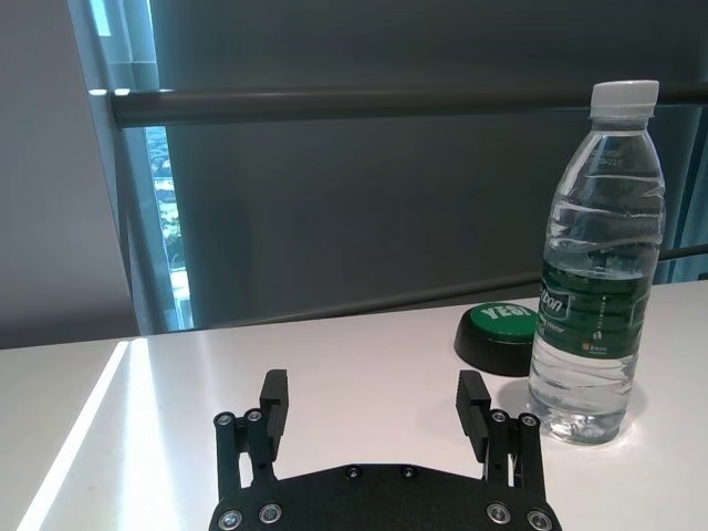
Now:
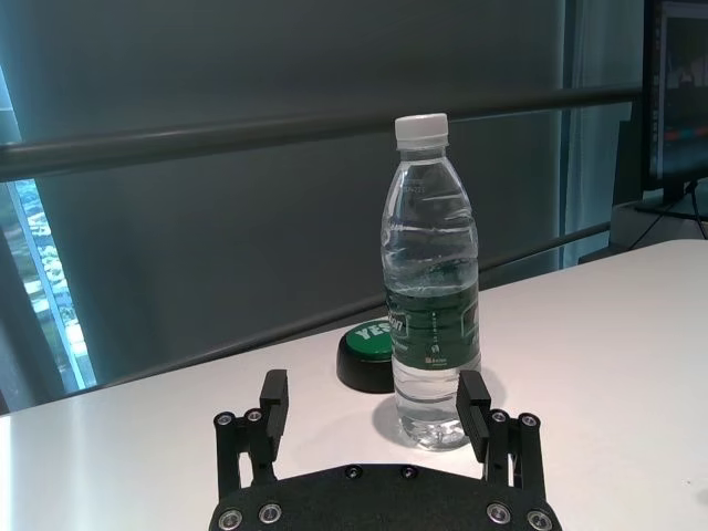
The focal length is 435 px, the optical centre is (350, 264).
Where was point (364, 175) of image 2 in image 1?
[472, 157]
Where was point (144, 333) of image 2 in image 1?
[240, 286]
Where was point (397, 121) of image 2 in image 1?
[597, 86]
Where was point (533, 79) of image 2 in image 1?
[675, 69]
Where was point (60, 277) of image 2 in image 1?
[175, 223]
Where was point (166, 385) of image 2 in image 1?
[283, 334]
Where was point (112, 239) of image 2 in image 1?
[224, 193]
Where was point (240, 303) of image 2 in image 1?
[332, 271]
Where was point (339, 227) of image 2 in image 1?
[438, 208]
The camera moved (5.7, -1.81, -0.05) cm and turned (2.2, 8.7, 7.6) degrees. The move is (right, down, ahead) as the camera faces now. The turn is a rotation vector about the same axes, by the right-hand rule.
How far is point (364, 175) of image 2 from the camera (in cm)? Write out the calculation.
Same point in image 1: (472, 157)
Lens distortion: small
Without the rotation = (472, 157) rotated by (-2.2, -8.7, -7.6) degrees = (389, 167)
Parallax in x = 389 − 364 = 25 px
Pixels from centre = 389 − 350 = 39 px
Depth = (focal length × move right − pixels from centre × move ahead) ÷ parallax = (435 × 5.7 − 39 × (-0.05)) ÷ 25 = (2479.5 − (-1.95)) ÷ 25 = 2481.45 ÷ 25 = 99.3 cm
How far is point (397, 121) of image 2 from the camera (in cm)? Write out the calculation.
Same point in image 1: (597, 86)
Lens distortion: small
Without the rotation = (597, 86) rotated by (-2.2, -8.7, -7.6) degrees = (491, 92)
Parallax in x = 491 − 397 = 94 px
Pixels from centre = 491 − 350 = 141 px
Depth = (focal length × move right − pixels from centre × move ahead) ÷ parallax = (435 × 5.7 − 141 × (-0.05)) ÷ 94 = (2479.5 − (-7.05)) ÷ 94 = 2486.55 ÷ 94 = 26.5 cm
